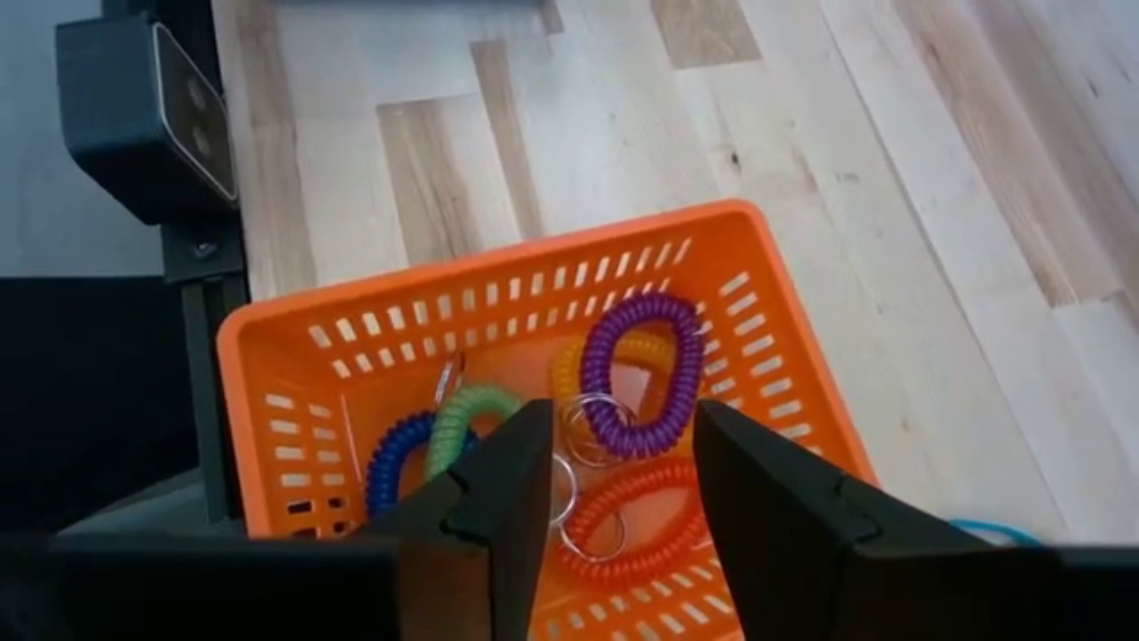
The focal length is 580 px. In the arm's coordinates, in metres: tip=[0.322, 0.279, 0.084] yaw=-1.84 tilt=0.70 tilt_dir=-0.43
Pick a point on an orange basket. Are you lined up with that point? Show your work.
Orange basket: pixel (748, 283)
Spot straight below the gripper: (568, 465)
Error right in the image ≈ 0.052 m
Error up in the image ≈ 0.052 m
Image right, in the arm's axes = (cos(yaw), sin(yaw)) = (cos(-1.84), sin(-1.84)) = (-0.266, -0.964)
Image up, in the arm's axes = (-sin(yaw), cos(yaw)) = (0.964, -0.266)
Move = error right × image right + error up × image up = 0.052 × (-0.266, -0.964) + 0.052 × (0.964, -0.266) = (0.036, -0.064) m
New position = tip + move = (0.322, 0.279) + (0.036, -0.064) = (0.358, 0.215) m
Distance to move = √(0.036² + (-0.064)²) = 0.073 m
Lined up (within 0.02 m)? 0.073 ≥ 0.02, so no
